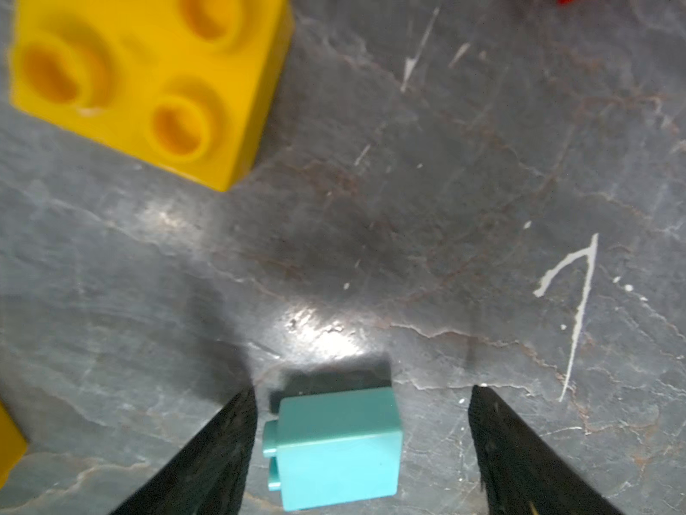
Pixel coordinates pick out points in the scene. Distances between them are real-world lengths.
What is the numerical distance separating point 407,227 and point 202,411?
87 millimetres

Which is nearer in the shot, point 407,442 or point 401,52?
point 401,52

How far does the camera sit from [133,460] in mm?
106

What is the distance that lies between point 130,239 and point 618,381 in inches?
7.05

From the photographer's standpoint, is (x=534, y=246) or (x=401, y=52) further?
(x=534, y=246)

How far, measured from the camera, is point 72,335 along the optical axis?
0.085 metres

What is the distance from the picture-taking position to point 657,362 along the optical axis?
0.363 feet

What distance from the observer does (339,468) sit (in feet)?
0.300

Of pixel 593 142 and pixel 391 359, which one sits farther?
pixel 391 359

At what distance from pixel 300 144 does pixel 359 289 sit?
1.60 inches

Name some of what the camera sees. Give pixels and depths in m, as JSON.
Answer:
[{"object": "light blue brick", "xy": [336, 445], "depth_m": 0.087}]

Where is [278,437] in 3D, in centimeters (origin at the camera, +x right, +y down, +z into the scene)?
(-1.8, 4.9, 8.7)

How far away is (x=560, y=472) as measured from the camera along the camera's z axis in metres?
0.059

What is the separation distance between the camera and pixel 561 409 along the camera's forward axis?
117 millimetres

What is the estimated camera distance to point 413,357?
0.098 m

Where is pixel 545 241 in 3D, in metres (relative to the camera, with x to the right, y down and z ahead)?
(0.062, -0.005, 0.084)

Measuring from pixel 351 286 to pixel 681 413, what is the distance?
174 mm

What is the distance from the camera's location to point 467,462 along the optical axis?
0.411ft
